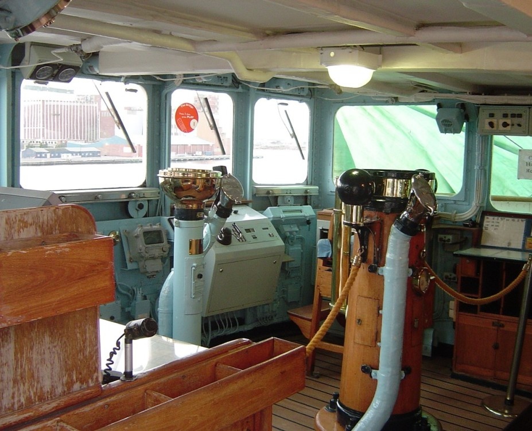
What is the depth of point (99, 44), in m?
3.869
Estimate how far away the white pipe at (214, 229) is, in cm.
456.6
